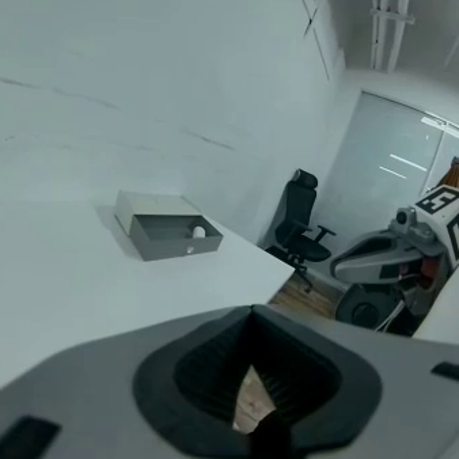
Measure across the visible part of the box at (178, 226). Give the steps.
True size ≈ 26.4 cm
Endpoints: (121, 226), (212, 226)
Apparent size = 212 − 121 = 91 px
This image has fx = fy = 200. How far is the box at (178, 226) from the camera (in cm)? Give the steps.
Distance from the camera = focal length × true size ÷ apparent size = 200 × 26.4 ÷ 91 = 58.0 cm
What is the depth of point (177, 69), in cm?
60.3
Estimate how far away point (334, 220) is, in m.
2.447
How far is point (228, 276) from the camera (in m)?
0.509
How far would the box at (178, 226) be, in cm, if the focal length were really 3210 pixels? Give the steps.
Distance from the camera = focal length × true size ÷ apparent size = 3210 × 26.4 ÷ 91 = 931.3 cm
